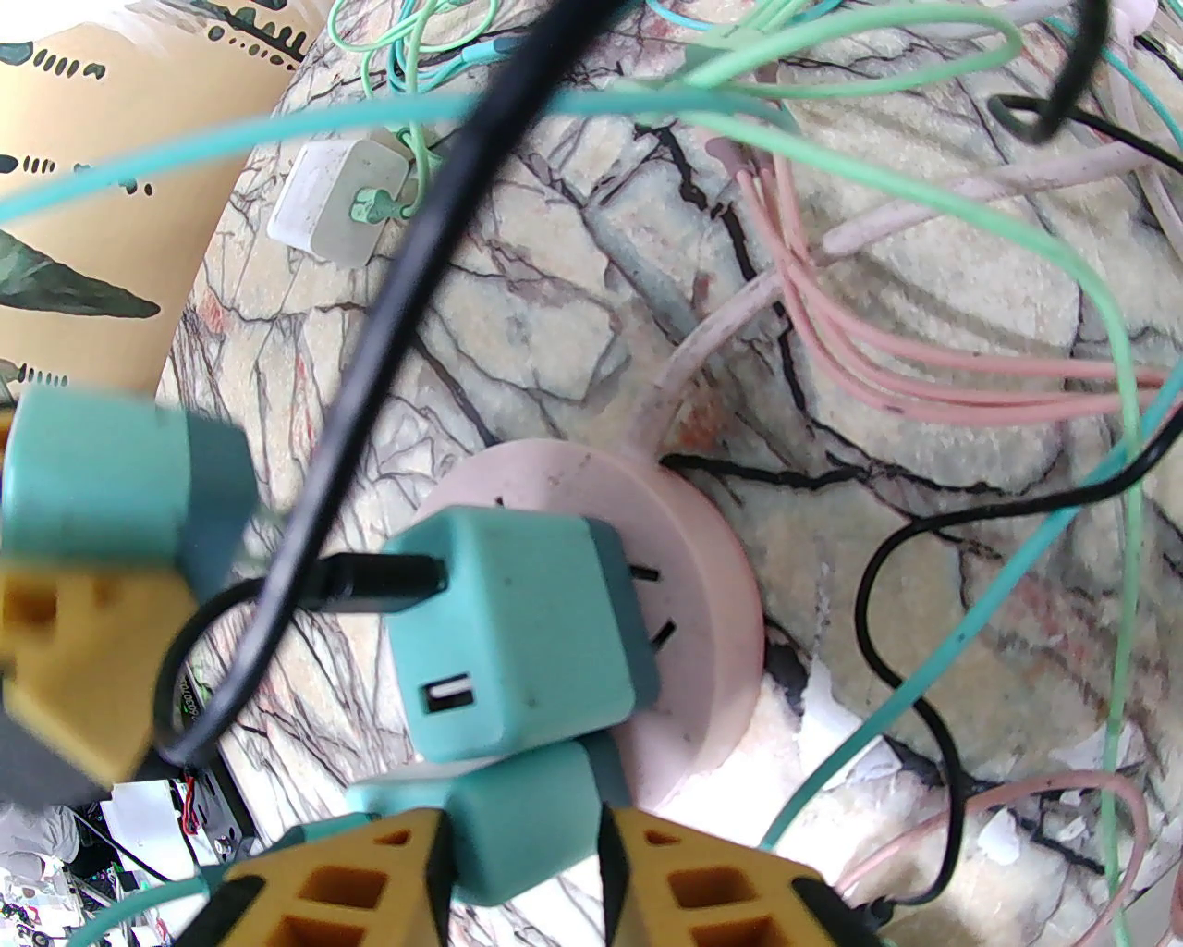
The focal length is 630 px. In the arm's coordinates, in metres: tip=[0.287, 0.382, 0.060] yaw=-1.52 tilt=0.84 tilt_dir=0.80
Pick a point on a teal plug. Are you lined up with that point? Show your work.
Teal plug: at (531, 652)
Going straight down, the gripper lands at: (647, 733)
Error right in the image ~ -0.003 m
Error up in the image ~ 0.022 m
Image right, in the arm's axes = (cos(yaw), sin(yaw)) = (cos(-1.52), sin(-1.52)) = (0.051, -0.999)
Image up, in the arm's axes = (-sin(yaw), cos(yaw)) = (0.999, 0.051)
Move = error right * image right + error up * image up = -0.003 * (0.051, -0.999) + 0.022 * (0.999, 0.051) = (0.022, 0.004) m
New position = tip + move = (0.287, 0.382) + (0.022, 0.004) = (0.309, 0.386) m
Length of the move = sqrt(0.022**2 + 0.004**2) = 0.022 m
Lined up (within 0.02 m)? 0.022 >= 0.02, so no
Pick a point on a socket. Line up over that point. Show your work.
Socket: at (691, 573)
Going straight down, the gripper lands at: (647, 733)
Error right in the image ~ 0.009 m
Error up in the image ~ 0.033 m
Image right, in the arm's axes = (cos(yaw), sin(yaw)) = (cos(-1.52), sin(-1.52)) = (0.051, -0.999)
Image up, in the arm's axes = (-sin(yaw), cos(yaw)) = (0.999, 0.051)
Move = error right * image right + error up * image up = 0.009 * (0.051, -0.999) + 0.033 * (0.999, 0.051) = (0.033, -0.007) m
New position = tip + move = (0.287, 0.382) + (0.033, -0.007) = (0.320, 0.375) m
Length of the move = sqrt(0.033**2 + (-0.007)**2) = 0.034 m
Lined up before the move (within 0.02 m)? 0.034 >= 0.02, so no
